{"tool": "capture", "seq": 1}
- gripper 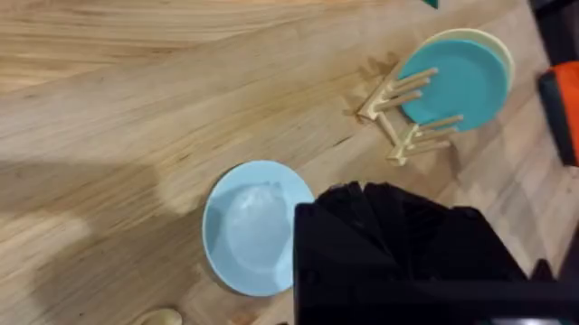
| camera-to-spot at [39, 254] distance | 0.203m. |
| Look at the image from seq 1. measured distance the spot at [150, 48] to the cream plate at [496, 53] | 0.340m. |
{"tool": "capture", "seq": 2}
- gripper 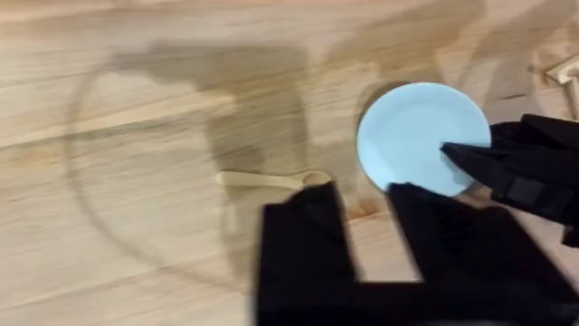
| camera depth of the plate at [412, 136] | 0.325m. |
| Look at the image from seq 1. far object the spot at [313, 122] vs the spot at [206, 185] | The spot at [313, 122]. |
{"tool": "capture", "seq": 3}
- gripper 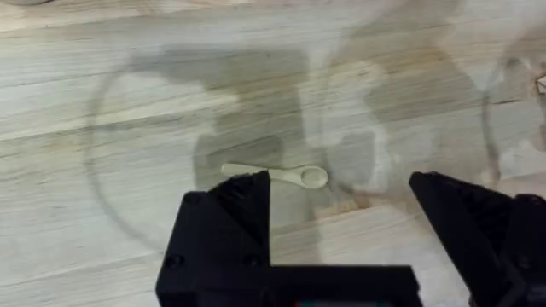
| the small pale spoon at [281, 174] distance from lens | 0.326m. |
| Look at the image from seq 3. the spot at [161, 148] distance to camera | 0.308m. |
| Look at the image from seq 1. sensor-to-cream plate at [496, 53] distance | 0.345m. |
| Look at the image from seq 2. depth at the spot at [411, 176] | 0.335m. |
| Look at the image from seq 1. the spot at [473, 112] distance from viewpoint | 0.379m. |
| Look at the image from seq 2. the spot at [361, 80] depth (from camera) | 0.322m. |
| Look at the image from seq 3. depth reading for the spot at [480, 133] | 0.357m. |
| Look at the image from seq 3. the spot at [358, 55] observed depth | 0.323m. |
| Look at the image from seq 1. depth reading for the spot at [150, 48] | 0.261m. |
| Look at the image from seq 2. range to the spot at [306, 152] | 0.323m. |
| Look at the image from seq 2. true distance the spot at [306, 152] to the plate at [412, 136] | 0.106m. |
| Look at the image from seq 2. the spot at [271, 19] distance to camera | 0.296m. |
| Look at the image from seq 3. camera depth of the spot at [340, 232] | 0.349m. |
